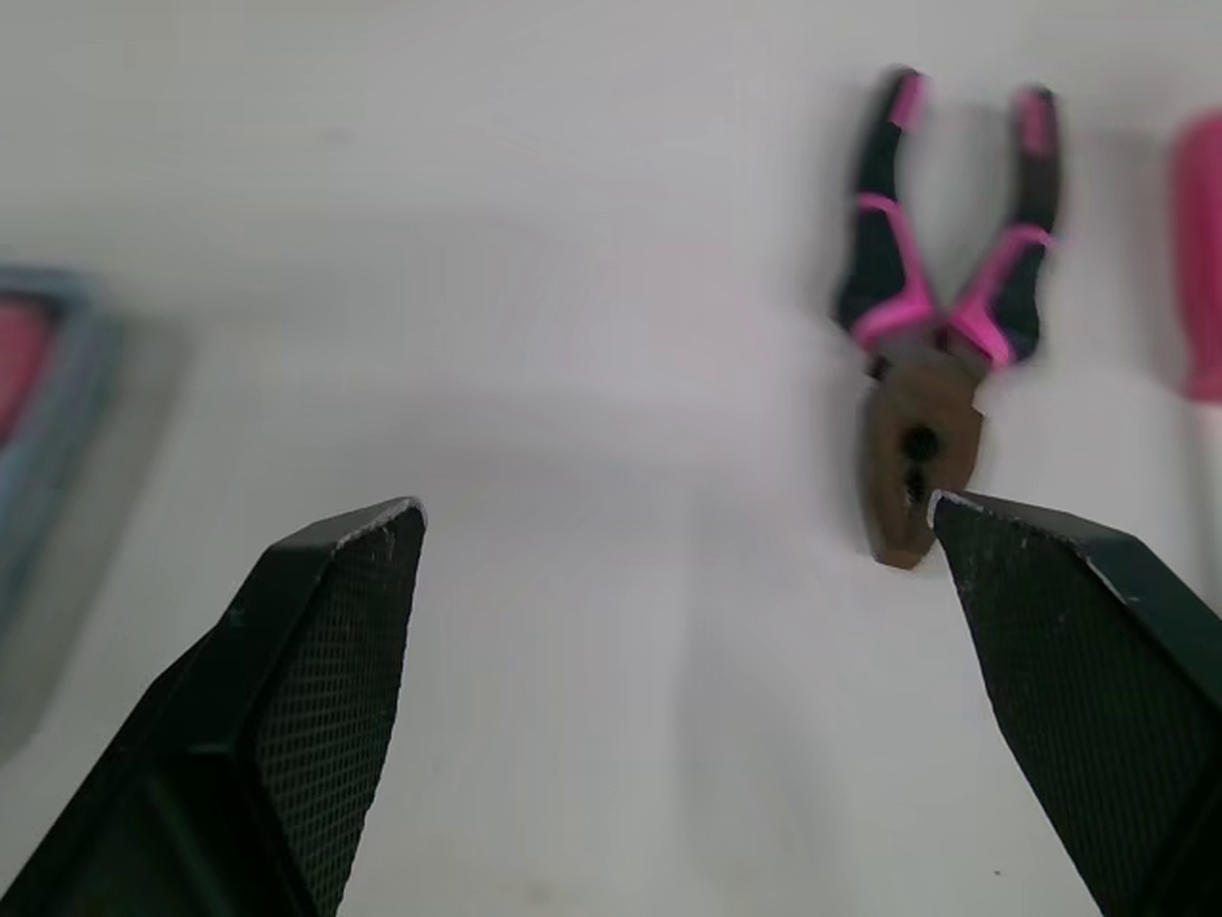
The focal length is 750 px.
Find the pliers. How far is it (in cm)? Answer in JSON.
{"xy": [923, 425], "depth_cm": 16.3}
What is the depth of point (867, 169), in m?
0.200
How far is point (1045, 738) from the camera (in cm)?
7.6
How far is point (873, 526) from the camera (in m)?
0.159
